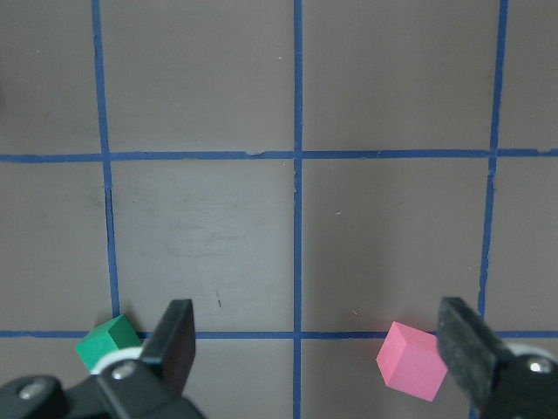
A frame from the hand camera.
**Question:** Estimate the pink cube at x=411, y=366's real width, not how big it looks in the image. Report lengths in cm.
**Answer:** 9 centimeters

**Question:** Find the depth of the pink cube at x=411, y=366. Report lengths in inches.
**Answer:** 19 inches

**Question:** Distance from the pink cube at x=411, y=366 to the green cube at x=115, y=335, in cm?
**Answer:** 35 centimeters

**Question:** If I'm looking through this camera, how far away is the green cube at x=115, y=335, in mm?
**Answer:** 494 millimeters

